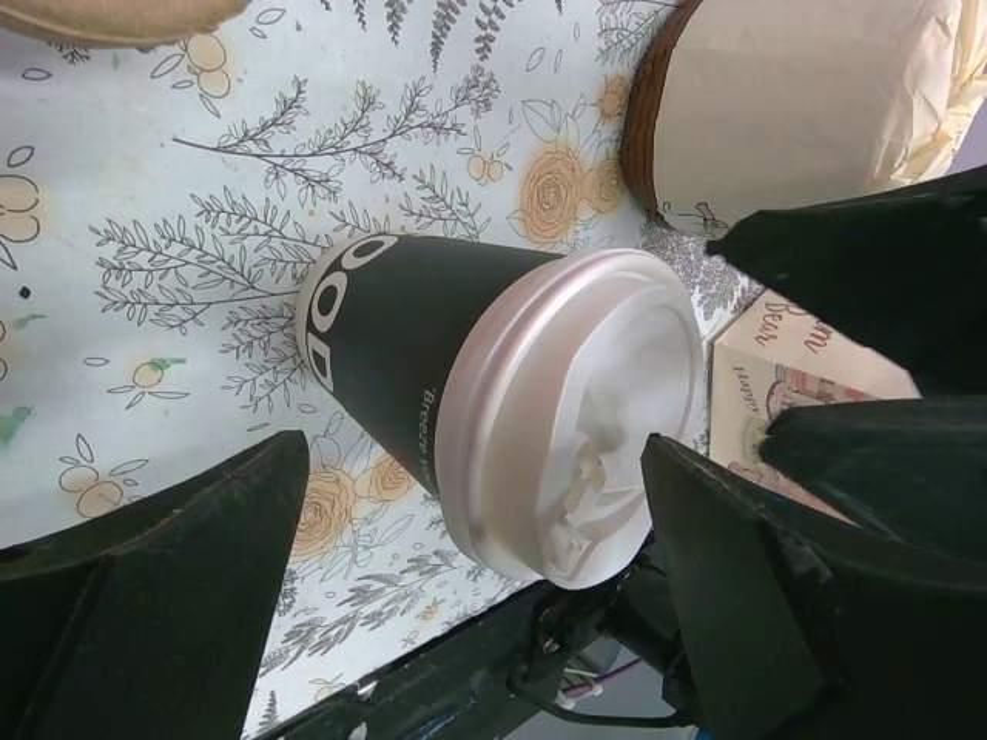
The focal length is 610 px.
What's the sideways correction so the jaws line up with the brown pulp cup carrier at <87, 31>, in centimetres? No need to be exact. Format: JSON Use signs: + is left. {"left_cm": 6}
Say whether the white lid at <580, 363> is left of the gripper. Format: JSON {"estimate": false}
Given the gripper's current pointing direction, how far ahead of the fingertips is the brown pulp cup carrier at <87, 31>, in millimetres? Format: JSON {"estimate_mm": 20}
